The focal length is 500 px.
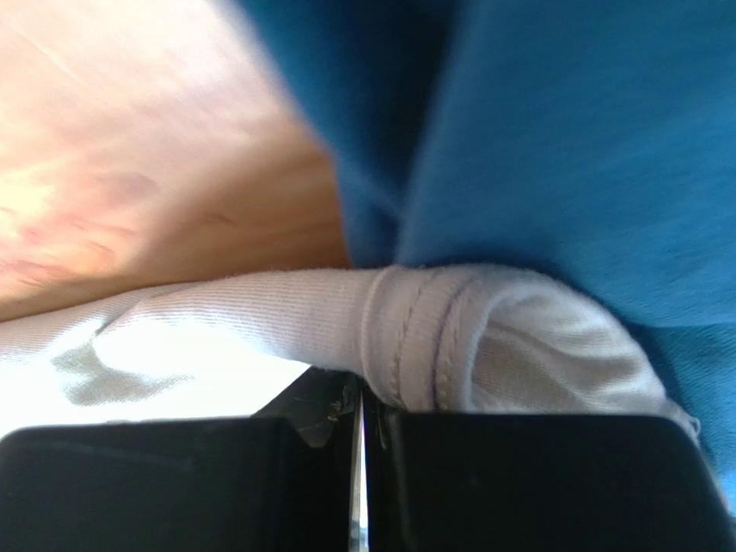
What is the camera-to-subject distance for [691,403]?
0.405ft

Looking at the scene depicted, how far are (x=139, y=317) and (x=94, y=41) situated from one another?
84 millimetres

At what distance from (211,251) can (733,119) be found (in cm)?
11.1

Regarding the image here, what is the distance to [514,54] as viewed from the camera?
0.067 metres

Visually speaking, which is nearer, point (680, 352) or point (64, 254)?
point (680, 352)

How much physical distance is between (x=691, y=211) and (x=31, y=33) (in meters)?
0.113

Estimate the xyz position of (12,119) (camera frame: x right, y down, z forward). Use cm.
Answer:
(-6.8, -3.0, 9.4)

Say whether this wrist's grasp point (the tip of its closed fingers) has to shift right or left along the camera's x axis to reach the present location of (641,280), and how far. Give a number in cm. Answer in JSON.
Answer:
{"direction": "right", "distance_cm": 5.6}

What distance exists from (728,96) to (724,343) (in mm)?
65

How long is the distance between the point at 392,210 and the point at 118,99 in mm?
54

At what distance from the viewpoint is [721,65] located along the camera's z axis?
0.065 metres

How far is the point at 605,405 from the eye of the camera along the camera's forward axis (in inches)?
4.33

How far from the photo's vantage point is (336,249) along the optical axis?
12.2 cm

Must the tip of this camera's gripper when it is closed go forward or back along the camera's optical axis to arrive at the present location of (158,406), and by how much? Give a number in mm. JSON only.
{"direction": "forward", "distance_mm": 27}

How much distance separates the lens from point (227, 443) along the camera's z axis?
0.034 meters

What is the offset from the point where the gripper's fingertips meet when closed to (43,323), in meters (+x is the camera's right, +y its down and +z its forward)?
(-0.110, 0.000, 0.018)

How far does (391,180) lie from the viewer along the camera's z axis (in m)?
0.091

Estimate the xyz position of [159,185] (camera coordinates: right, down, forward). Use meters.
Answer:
(-0.046, -0.020, 0.107)

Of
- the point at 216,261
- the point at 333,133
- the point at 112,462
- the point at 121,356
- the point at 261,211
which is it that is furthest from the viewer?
the point at 121,356

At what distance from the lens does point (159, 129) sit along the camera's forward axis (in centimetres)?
9.2

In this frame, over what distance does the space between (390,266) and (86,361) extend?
0.124m

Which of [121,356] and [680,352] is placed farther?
[121,356]

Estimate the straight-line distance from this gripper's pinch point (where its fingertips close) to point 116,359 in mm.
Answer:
82

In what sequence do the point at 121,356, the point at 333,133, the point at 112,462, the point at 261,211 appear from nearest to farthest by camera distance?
the point at 112,462
the point at 333,133
the point at 261,211
the point at 121,356

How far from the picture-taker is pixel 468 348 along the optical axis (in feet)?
0.289

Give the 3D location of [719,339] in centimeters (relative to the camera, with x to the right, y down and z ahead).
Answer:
(7.9, 1.4, 11.0)

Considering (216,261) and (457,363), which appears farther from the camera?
(216,261)
